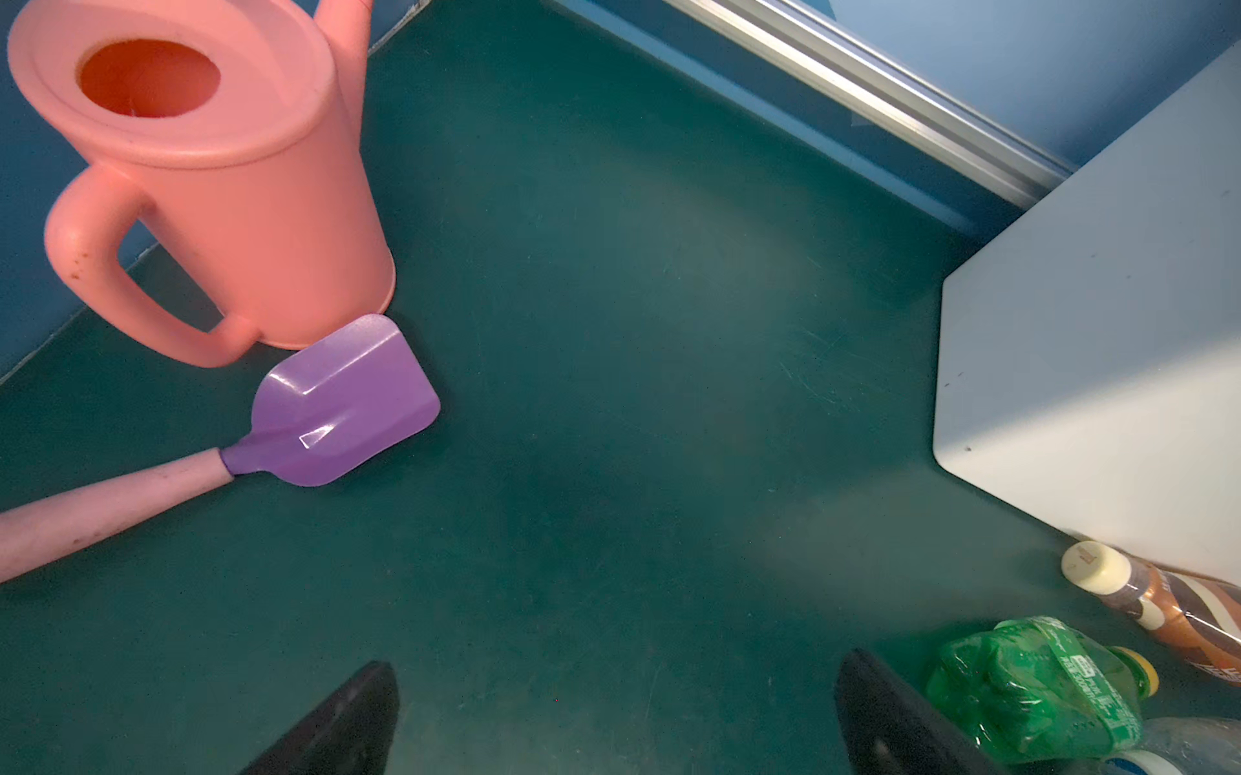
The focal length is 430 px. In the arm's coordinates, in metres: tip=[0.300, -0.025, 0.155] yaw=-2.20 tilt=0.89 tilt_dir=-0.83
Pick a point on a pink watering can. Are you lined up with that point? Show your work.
Pink watering can: pixel (201, 175)
Going straight down, the gripper lands at: (539, 640)
Gap right in the image ≈ -0.133 m
Gap up in the image ≈ 0.138 m
Image right, in the arm's axes = (cos(yaw), sin(yaw)) = (cos(-2.20), sin(-2.20)) = (-0.589, -0.808)
Image up, in the arm's axes = (-sin(yaw), cos(yaw)) = (0.808, -0.589)
Move = gap right × image right + gap up × image up = -0.133 × (-0.589, -0.808) + 0.138 × (0.808, -0.589) = (0.190, 0.026) m
Goal = tip + move = (0.300, -0.025) + (0.190, 0.026) = (0.490, 0.001) m
Length of the move = √(0.190² + 0.026²) = 0.192 m
Lined up (within 0.02 m)? 0.192 ≥ 0.02, so no
